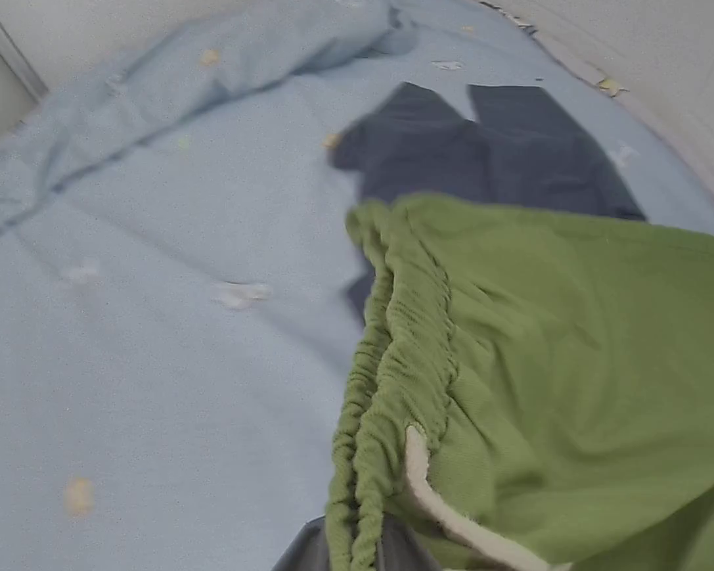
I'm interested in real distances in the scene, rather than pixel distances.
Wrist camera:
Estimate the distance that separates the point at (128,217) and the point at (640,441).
51 centimetres
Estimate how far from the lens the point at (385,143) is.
30 centimetres
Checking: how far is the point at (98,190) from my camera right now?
40 centimetres
